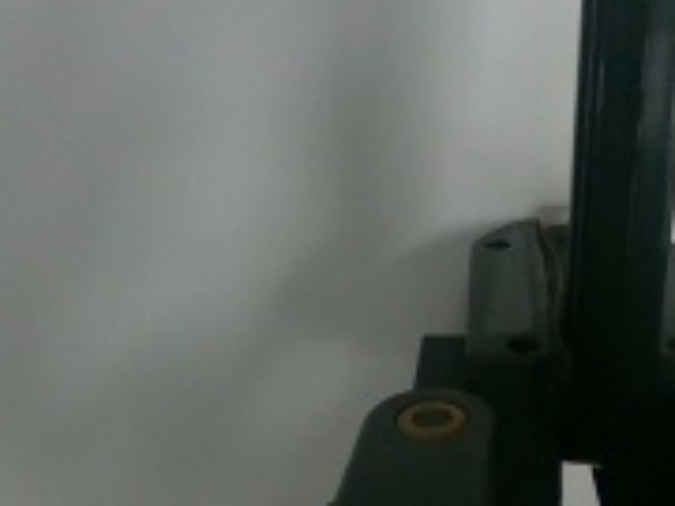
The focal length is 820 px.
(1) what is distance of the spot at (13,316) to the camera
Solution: I'd say 0.133 metres.
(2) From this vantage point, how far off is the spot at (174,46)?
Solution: 0.122 metres, roughly.
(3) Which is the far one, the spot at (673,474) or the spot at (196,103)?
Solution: Probably the spot at (196,103).
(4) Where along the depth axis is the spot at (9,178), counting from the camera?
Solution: 0.125 metres.
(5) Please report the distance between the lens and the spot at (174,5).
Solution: The depth is 0.120 metres.
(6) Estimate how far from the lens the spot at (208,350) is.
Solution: It's 0.136 metres away.
